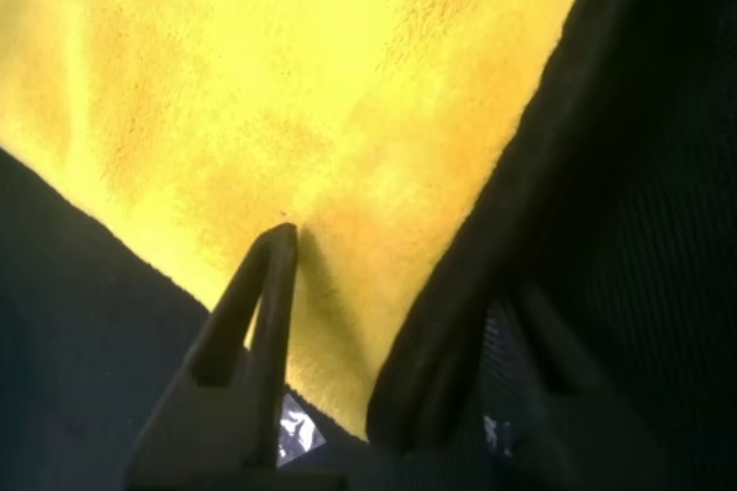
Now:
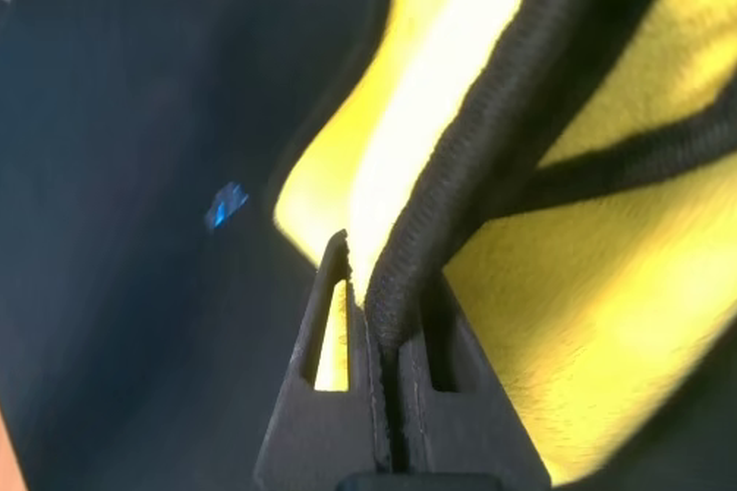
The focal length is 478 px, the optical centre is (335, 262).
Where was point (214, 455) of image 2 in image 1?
[59, 415]
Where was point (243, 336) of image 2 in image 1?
[36, 300]
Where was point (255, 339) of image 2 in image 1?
[45, 299]
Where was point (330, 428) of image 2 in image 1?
on the gripper
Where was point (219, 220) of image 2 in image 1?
out of view
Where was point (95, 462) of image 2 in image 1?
out of view
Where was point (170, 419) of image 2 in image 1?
[20, 398]
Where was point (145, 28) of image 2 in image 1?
out of view
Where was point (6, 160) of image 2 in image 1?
out of view
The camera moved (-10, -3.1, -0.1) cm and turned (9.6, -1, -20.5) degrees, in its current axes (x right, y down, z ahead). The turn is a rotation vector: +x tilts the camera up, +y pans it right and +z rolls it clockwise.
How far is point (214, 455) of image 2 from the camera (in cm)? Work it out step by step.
Same point in image 1: (59, 415)
Lens distortion: small
With the camera's turn undone = (59, 415) rotated by (-9.6, 1, 20.5) degrees = (4, 392)
Parallax in x = 4 - 214 = -210 px
Pixels from centre = 4 - 335 = -331 px
Depth = (focal length * move right - pixels from centre * move ahead) / parallax = (478 * (-10) - (-331) * (-0.1)) / (-210) = (-4780 - 33.1) / (-210) = -4813.1 / (-210) = 22.9 cm
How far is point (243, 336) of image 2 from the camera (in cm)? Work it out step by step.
Same point in image 1: (36, 300)
Lens distortion: small
With the camera's turn undone = (36, 300) rotated by (-9.6, 1, 20.5) degrees = (36, 273)
Parallax in x = 36 - 243 = -207 px
Pixels from centre = 36 - 335 = -299 px
Depth = (focal length * move right - pixels from centre * move ahead) / parallax = (478 * (-10) - (-299) * (-0.1)) / (-207) = (-4780 - 29.9) / (-207) = -4809.9 / (-207) = 23.2 cm
